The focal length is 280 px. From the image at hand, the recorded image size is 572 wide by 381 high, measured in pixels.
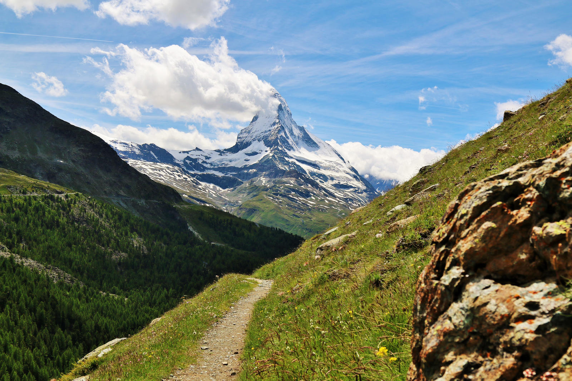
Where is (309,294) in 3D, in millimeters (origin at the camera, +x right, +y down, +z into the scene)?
(1112, 4999, 13453)

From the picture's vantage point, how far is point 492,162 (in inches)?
704

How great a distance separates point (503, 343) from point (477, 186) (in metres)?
2.22

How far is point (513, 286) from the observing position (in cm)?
325

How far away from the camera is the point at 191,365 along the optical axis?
13328 mm

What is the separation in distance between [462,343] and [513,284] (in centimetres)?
94

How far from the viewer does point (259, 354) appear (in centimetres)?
1051

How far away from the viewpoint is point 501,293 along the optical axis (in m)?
3.24

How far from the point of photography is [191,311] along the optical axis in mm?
21672

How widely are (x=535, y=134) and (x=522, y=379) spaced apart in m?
19.5

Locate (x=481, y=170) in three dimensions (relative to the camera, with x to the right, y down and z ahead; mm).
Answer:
(12333, -1284, 17578)

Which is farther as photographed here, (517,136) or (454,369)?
(517,136)

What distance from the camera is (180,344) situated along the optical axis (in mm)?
15555

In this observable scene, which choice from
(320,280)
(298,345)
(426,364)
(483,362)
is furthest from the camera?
(320,280)

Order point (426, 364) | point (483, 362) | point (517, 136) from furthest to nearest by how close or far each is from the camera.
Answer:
point (517, 136) → point (426, 364) → point (483, 362)

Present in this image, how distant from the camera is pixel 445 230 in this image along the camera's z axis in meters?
4.45

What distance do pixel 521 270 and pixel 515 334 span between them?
2.71 feet

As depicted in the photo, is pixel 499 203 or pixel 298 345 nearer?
pixel 499 203

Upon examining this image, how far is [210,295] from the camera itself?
26.9 meters

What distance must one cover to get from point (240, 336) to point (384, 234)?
1011 cm

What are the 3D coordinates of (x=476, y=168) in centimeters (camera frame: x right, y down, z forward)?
(1322, -156, 1938)

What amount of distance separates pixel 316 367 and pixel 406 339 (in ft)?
7.56
